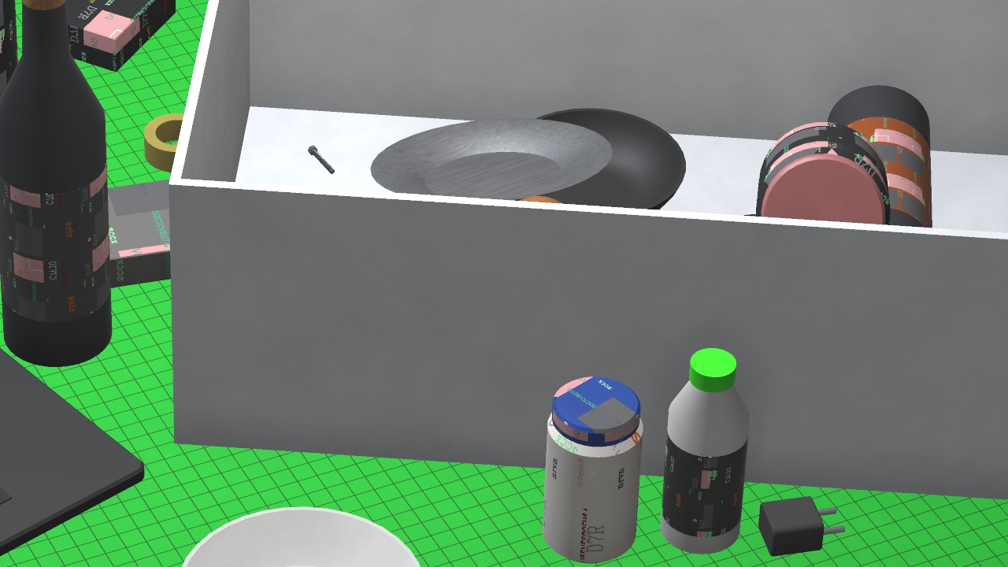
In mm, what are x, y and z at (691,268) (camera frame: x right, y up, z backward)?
(122, 10, -2740)

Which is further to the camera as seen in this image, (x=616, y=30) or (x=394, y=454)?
(x=616, y=30)

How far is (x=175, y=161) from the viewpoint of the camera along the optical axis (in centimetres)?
274.7

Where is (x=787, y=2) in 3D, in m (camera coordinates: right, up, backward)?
(0.208, 0.206, -3.080)

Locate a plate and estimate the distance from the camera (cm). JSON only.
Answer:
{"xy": [492, 159], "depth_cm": 301.7}

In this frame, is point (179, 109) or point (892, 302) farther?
point (179, 109)

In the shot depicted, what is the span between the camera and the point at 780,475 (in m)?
2.844

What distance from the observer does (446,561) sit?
277.6 centimetres

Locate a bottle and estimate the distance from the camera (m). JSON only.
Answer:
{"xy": [705, 457], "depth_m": 2.738}

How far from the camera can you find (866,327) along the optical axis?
9.059ft

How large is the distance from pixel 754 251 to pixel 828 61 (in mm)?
414

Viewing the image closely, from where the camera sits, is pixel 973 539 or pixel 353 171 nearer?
pixel 973 539

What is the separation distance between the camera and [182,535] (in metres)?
2.788

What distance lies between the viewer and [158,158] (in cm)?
310.2

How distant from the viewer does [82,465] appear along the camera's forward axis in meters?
2.823

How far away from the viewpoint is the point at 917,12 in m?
3.078

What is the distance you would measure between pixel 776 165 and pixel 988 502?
27.1 centimetres

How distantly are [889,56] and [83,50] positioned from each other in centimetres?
61.4

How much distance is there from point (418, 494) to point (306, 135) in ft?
1.355
